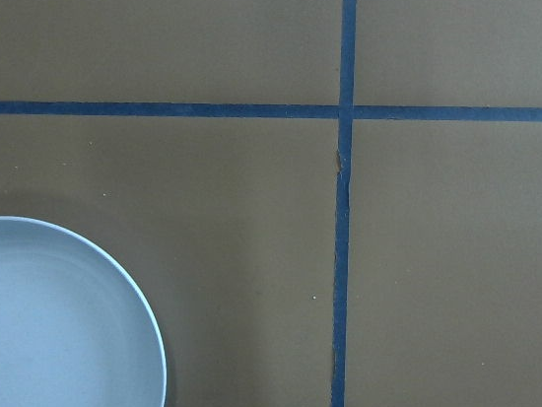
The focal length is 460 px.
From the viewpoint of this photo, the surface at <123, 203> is 352 millimetres away.
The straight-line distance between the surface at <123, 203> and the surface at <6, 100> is 119 millimetres.
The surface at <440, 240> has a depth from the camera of 339 millimetres.
